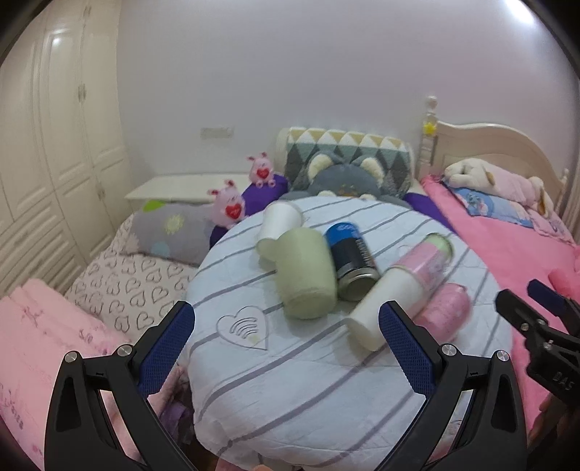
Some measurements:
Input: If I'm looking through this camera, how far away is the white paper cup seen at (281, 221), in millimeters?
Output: 359 mm.
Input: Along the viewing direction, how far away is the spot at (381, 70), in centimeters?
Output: Approximately 88.2 cm.
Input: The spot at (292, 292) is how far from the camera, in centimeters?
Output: Roughly 24.9 cm from the viewpoint.
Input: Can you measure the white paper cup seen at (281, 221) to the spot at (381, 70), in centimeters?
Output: It comes to 115.7 cm.
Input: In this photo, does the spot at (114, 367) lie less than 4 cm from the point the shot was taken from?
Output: no
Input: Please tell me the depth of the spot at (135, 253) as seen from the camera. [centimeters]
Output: The spot at (135, 253) sits about 103.3 cm away.
